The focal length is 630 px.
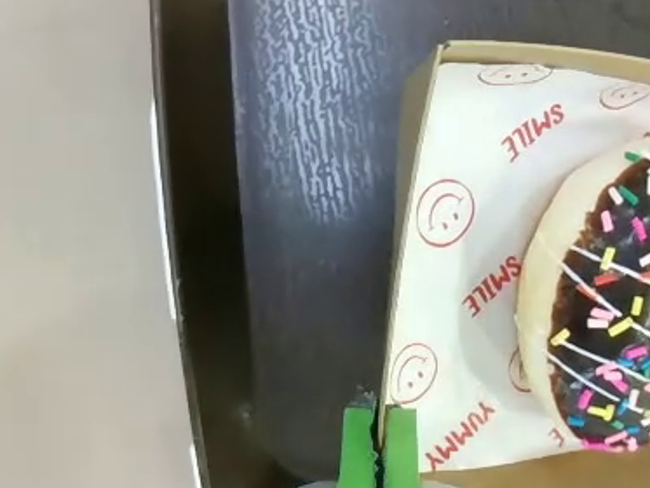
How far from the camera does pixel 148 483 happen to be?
499 mm

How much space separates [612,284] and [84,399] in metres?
0.445

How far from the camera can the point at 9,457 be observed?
0.508 m

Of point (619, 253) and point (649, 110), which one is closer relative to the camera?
point (619, 253)

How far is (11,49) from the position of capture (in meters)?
0.429

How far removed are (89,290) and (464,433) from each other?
35.1 cm

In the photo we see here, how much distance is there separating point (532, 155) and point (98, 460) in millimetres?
464

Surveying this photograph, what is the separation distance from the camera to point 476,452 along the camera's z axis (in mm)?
203

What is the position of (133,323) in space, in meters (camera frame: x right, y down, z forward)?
(-0.147, 0.060, 0.467)

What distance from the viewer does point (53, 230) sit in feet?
1.498

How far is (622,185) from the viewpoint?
0.157 metres

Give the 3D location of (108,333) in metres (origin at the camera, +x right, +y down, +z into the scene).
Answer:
(-0.169, 0.069, 0.471)

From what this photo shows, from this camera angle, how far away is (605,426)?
0.552 ft

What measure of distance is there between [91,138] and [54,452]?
27.5 cm

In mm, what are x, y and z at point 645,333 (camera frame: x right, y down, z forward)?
(90, 25, 160)

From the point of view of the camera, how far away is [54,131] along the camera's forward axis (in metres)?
0.440

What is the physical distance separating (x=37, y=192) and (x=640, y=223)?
16.81 inches

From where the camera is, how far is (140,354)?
472 mm
